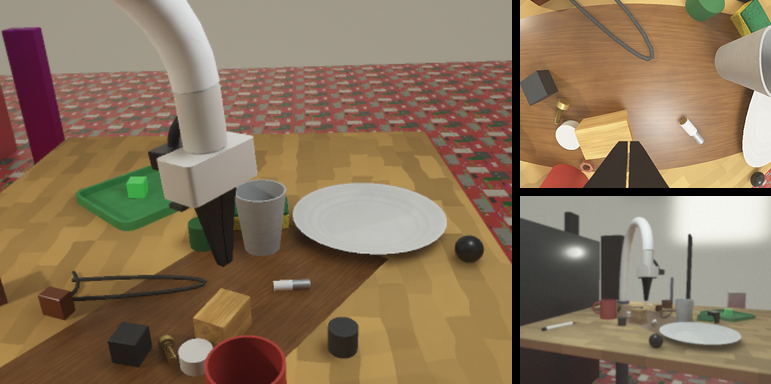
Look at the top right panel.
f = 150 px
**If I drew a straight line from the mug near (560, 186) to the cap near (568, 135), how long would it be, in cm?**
7.8

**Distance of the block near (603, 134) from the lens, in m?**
0.160

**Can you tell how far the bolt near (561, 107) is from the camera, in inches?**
6.8

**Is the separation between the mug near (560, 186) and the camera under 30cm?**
yep

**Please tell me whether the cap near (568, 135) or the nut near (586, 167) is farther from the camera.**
nut

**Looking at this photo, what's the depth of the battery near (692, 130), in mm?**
205

